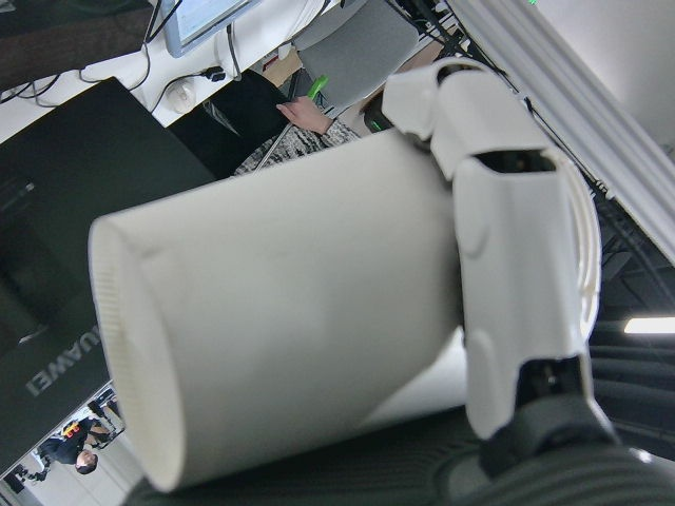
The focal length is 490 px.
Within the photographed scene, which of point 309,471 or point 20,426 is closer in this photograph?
point 309,471

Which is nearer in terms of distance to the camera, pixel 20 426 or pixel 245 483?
pixel 245 483

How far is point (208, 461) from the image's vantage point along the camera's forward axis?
0.115 m

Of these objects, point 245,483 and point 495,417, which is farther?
point 245,483

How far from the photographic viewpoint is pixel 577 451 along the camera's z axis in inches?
3.51

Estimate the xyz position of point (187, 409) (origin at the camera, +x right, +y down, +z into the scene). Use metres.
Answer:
(-0.033, 0.033, 0.107)

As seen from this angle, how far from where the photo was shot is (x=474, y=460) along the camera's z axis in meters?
0.115

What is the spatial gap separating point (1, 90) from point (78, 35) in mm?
112

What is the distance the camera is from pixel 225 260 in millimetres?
113

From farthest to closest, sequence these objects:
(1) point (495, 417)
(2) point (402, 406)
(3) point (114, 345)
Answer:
(3) point (114, 345) → (2) point (402, 406) → (1) point (495, 417)

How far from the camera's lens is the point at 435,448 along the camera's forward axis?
0.124m

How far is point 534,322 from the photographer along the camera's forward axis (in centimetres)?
9.7

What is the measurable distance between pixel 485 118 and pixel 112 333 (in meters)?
0.127

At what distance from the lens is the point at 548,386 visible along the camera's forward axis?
0.097m

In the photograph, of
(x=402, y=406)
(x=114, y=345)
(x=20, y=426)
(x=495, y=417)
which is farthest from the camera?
(x=20, y=426)

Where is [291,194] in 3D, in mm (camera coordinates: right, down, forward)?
(-12, -16, 123)

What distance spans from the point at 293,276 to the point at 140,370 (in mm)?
56

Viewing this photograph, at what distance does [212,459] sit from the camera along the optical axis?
115mm

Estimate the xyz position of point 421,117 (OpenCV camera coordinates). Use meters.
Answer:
(0.021, -0.036, 0.125)

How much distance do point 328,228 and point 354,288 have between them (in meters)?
0.016

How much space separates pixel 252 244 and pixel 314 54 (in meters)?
1.758

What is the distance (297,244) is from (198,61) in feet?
3.347

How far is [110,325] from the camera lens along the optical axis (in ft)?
0.508
